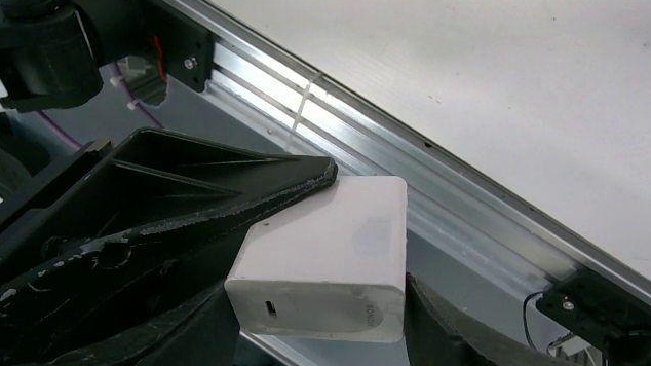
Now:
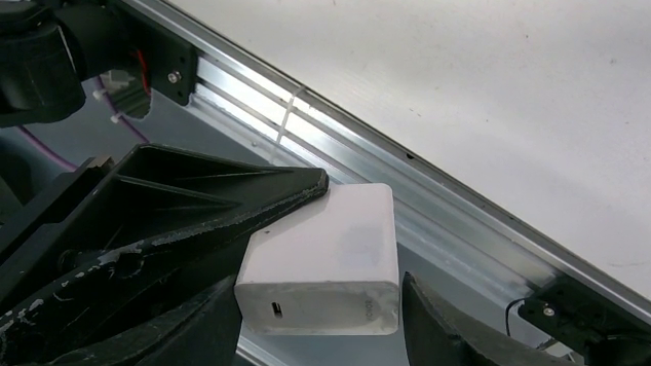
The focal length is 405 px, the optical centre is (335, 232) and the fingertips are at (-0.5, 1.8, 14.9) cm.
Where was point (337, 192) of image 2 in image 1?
[346, 184]
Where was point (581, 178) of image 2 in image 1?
[608, 168]
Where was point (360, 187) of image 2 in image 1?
[371, 179]
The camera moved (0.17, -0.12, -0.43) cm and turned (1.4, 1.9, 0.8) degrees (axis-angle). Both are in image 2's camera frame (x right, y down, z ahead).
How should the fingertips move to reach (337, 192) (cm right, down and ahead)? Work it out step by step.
In image 1: (346, 184)
Lens distortion: small
Without the rotation = (346, 184) rotated by (-1.4, -1.9, -0.8) degrees = (332, 194)
Disparity in x = 332 − 337 = -5 px, too small to triangulate
Estimated depth ≈ 17.4 cm
Right of the camera = (x − centre x) × depth ÷ focal length = (337 − 335) × 17.4 ÷ 405 = 0.1 cm
Down from the camera = (y − centre y) × depth ÷ focal length = (192 − 232) × 17.4 ÷ 405 = -1.7 cm
Offset = (right, down, depth) − fingertips = (0.1, -1.7, 17.4) − (-0.5, 1.8, 14.9) = (0.6, -3.5, 2.5) cm
Between the fingers? no
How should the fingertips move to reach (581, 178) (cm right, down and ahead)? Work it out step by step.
In image 1: (608, 168)
Lens distortion: small
Without the rotation = (608, 168) rotated by (-1.4, -1.9, -0.8) degrees = (587, 176)
Disparity in x = 587 − 581 = 6 px, too small to triangulate
Estimated depth ≈ 31.8 cm
Right of the camera ≈ 19.6 cm
Down from the camera ≈ -4.3 cm
Offset = (right, down, depth) − fingertips = (19.6, -4.3, 31.8) − (-0.5, 1.8, 14.9) = (20.1, -6.1, 16.9) cm
Between the fingers? no
